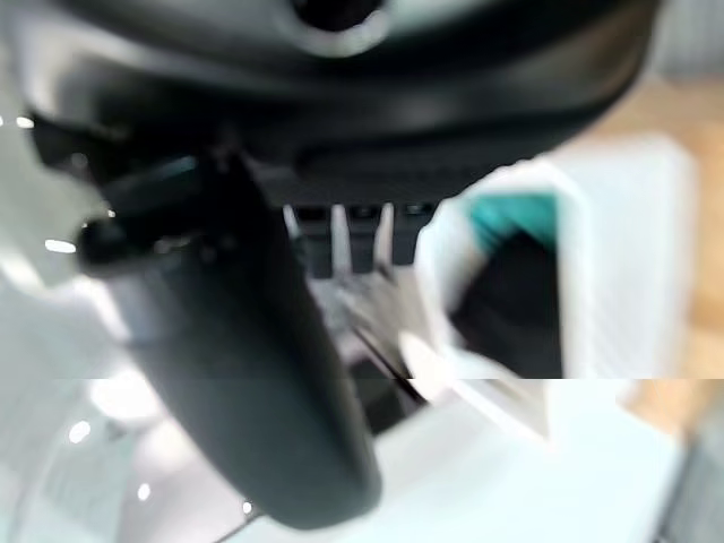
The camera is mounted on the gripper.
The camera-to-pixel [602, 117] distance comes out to 6.3 cm.
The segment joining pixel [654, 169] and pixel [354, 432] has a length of 34.6 cm.
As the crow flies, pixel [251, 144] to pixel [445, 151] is 3.5 cm.
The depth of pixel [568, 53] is 4.9 cm.
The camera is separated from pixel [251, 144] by 5.9 cm.
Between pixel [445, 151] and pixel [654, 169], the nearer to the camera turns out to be pixel [445, 151].
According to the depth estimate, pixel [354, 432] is 8.5 cm from the camera.
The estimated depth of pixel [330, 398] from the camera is 7.8 cm.
